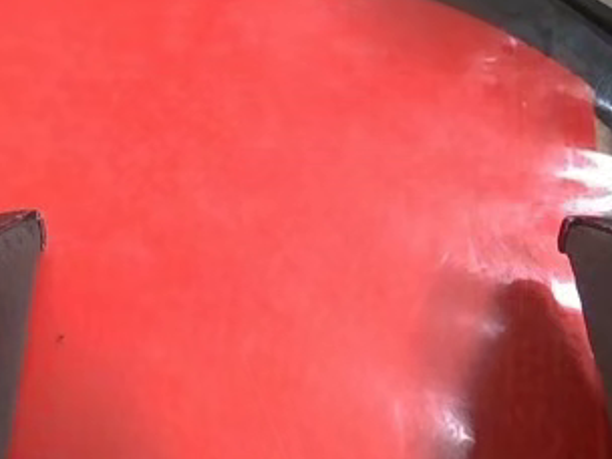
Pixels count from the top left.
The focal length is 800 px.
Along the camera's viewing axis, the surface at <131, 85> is 124 millimeters out.
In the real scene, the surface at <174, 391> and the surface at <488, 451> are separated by 39 millimeters, point to point.
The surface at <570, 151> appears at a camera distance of 126 millimeters.
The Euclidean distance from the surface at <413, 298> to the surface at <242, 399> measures 27 millimeters.
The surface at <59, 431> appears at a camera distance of 95 millimeters.
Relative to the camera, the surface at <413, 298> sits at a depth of 110 millimeters.
